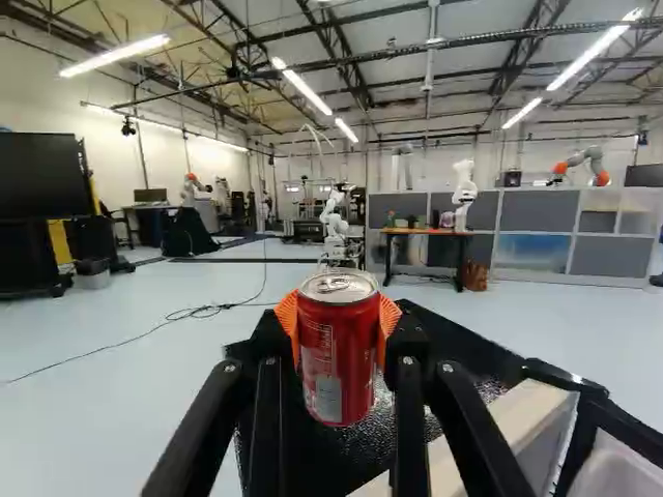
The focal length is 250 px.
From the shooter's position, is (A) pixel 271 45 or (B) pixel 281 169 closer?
(A) pixel 271 45

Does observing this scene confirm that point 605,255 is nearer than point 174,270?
Yes

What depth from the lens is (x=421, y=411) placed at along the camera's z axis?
10.3cm

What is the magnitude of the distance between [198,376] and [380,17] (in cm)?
582.6

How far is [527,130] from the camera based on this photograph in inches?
259.31

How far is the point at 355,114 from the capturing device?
7.424m

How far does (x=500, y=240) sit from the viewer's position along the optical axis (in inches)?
130.80

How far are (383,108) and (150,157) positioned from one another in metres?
6.317

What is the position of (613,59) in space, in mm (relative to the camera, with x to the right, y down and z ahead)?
(5267, -3920, 4495)

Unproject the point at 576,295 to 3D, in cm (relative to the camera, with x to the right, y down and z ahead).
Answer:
(271.4, 40.5, 284.1)

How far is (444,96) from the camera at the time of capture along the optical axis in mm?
6994

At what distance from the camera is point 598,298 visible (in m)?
2.741

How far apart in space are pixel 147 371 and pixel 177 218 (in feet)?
13.178

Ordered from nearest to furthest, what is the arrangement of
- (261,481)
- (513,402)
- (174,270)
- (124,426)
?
(261,481), (513,402), (124,426), (174,270)

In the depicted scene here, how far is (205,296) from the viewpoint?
2810mm

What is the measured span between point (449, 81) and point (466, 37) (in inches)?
128.36

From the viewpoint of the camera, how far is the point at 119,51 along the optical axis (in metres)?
3.527

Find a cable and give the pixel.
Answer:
[135,339]
